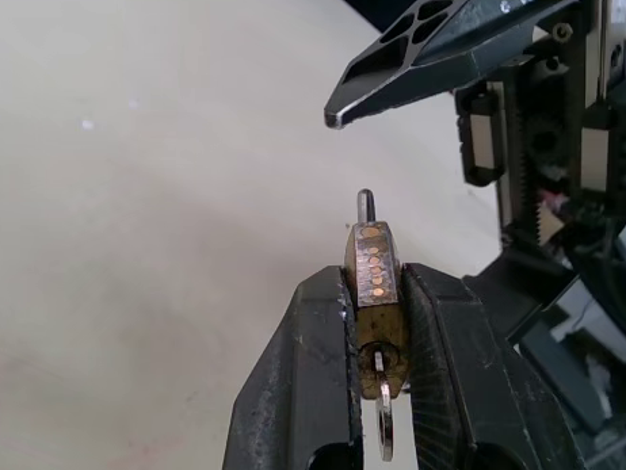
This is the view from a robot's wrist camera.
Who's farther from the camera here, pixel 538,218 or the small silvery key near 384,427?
pixel 538,218

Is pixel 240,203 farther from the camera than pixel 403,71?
yes

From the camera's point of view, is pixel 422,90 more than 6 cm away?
yes

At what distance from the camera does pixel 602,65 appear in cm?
13.5 cm

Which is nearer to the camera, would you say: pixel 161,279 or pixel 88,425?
pixel 88,425

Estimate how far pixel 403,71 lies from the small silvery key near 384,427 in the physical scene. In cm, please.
6.5 cm

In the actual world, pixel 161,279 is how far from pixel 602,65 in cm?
16.1 cm

